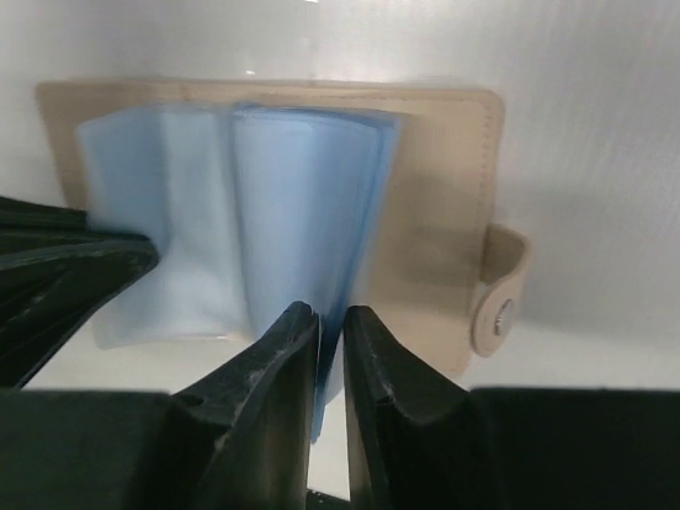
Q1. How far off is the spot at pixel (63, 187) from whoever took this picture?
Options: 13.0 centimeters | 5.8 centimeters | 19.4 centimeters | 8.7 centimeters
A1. 19.4 centimeters

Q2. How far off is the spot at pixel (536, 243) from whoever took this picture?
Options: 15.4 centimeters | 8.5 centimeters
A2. 15.4 centimeters

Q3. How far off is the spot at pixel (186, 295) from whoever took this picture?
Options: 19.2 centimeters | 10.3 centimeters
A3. 19.2 centimeters

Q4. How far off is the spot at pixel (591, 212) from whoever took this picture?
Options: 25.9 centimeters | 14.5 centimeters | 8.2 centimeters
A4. 14.5 centimeters

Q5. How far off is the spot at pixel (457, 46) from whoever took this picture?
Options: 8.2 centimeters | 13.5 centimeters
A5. 13.5 centimeters

